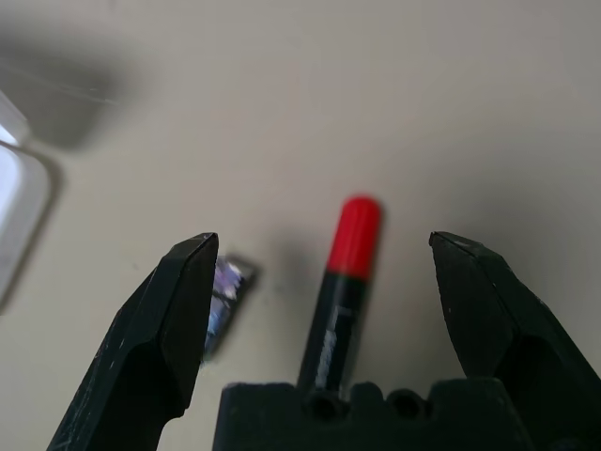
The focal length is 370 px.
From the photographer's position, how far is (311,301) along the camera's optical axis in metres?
0.157

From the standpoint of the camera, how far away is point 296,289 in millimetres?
158

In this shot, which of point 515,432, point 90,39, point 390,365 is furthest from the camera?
point 90,39

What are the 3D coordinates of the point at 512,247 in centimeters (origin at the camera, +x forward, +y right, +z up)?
(14.8, 8.8, -0.9)

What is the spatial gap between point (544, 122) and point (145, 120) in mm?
181

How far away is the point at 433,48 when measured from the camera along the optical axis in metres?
0.167

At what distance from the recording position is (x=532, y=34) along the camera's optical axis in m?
0.161

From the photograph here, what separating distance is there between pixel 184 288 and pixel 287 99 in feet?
0.374

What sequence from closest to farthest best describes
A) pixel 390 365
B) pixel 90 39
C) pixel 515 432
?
pixel 515 432 → pixel 390 365 → pixel 90 39

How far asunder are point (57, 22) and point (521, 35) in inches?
9.17

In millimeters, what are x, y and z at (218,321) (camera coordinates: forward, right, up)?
(150, -31, -39)

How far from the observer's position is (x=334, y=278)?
151 millimetres

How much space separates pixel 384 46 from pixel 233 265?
0.121m

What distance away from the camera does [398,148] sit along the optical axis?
0.530 feet

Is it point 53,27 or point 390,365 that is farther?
point 53,27

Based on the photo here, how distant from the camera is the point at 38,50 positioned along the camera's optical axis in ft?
0.652

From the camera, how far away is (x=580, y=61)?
15.7 cm

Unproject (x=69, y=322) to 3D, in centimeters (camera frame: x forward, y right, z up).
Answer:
(17.0, -10.4, -4.5)

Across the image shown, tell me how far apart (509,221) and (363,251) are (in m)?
0.061

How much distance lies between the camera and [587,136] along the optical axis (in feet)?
0.496

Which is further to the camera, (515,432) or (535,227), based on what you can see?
(535,227)

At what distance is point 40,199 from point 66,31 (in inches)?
3.71

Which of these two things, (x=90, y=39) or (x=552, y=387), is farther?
(x=90, y=39)
